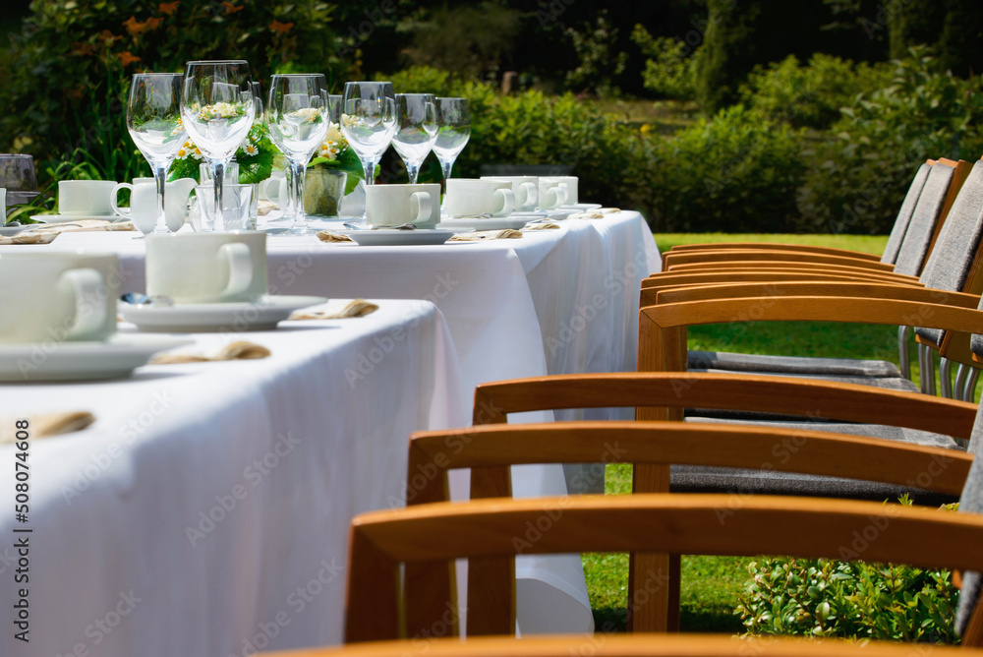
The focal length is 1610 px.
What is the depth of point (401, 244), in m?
1.984
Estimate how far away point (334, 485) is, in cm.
130.4
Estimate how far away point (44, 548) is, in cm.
96.2
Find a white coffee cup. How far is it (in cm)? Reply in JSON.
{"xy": [207, 267], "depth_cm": 137.4}
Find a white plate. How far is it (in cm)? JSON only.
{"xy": [217, 315], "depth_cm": 135.3}
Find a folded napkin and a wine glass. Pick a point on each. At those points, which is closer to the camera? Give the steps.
Folded napkin: pixel (218, 356), depth ≈ 123.0 cm
Wine glass: pixel (218, 114), depth ≈ 201.2 cm
Comparison: 123.0 < 201.2
Closer: folded napkin
